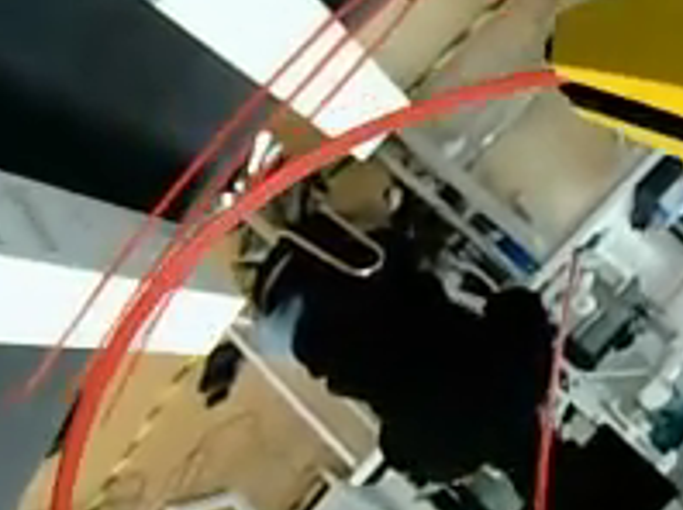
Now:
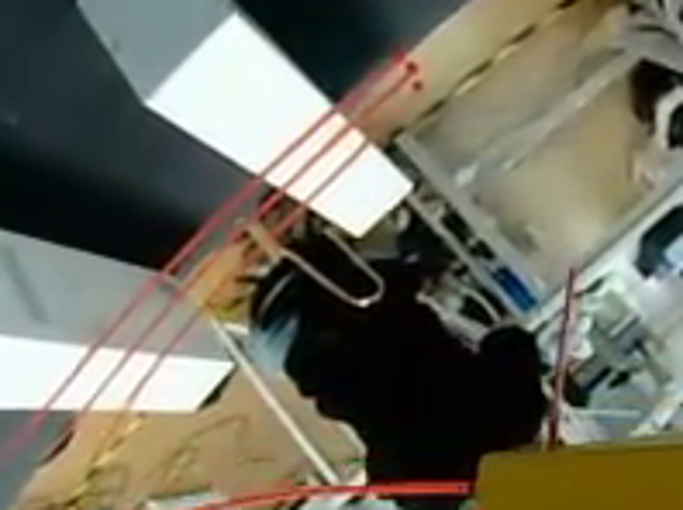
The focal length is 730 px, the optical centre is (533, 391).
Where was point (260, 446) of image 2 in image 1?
[274, 440]
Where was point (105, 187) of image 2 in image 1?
[108, 128]
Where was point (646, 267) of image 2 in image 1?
[641, 219]
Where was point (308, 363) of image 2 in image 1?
[316, 337]
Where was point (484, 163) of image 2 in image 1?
[471, 135]
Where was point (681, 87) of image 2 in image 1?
hidden
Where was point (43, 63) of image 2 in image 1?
out of view
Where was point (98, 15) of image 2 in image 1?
out of view
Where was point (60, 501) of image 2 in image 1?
out of view
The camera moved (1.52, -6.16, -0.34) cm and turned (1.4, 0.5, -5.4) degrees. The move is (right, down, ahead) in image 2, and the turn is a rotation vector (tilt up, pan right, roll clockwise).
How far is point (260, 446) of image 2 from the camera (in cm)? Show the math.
Same point in image 1: (274, 440)
Lens distortion: too large to triangulate
Depth: about 349.6 cm
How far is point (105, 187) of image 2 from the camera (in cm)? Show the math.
Same point in image 1: (108, 128)
Lens distortion: too large to triangulate
Depth: about 44.3 cm
